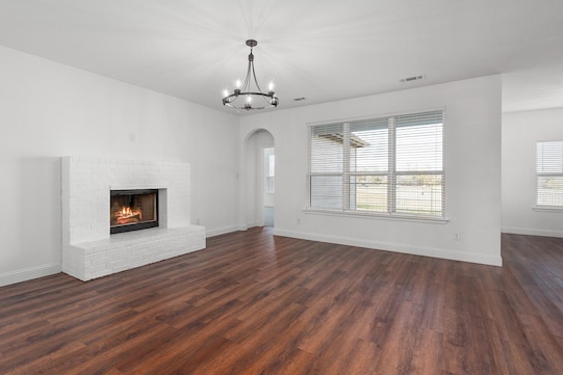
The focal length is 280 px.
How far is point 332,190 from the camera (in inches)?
239

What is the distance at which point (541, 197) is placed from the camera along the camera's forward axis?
6956mm

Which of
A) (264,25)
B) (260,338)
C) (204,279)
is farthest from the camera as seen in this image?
(204,279)

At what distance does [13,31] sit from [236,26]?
2.53 metres

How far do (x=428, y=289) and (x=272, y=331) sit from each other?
2166mm

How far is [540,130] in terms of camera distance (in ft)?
22.7

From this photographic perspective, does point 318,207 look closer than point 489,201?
No

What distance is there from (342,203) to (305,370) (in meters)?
4.24

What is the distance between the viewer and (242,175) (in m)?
7.22

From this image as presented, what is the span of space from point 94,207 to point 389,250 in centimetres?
504

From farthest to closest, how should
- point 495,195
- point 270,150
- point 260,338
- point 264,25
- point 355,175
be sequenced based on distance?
1. point 270,150
2. point 355,175
3. point 495,195
4. point 264,25
5. point 260,338

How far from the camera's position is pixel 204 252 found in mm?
4934

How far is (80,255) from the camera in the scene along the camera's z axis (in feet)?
11.5

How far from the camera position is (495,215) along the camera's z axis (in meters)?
4.59

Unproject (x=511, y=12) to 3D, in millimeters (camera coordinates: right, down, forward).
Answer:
(2224, -1701, 2865)

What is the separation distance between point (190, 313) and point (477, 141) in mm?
4910

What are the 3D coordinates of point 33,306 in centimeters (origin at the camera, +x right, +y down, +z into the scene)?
(-258, 125, 277)

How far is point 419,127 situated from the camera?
5.20 metres

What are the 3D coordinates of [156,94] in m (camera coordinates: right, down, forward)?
(-2.36, -1.76, 5.12)

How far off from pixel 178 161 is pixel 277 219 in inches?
103

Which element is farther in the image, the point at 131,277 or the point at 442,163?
the point at 442,163

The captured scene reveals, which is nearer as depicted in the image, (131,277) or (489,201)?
(131,277)

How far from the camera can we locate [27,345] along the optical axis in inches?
83.7
